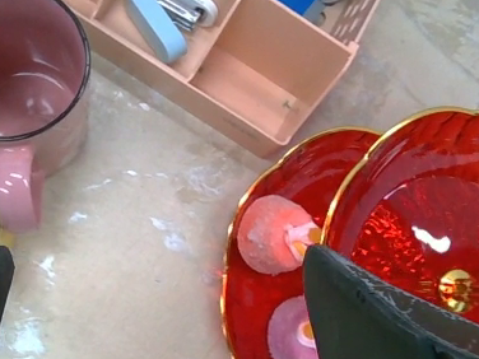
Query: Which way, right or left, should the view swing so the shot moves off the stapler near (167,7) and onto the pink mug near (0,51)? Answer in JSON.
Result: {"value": "left"}
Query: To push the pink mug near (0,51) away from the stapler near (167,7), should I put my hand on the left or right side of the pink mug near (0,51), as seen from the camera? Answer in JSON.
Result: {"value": "right"}
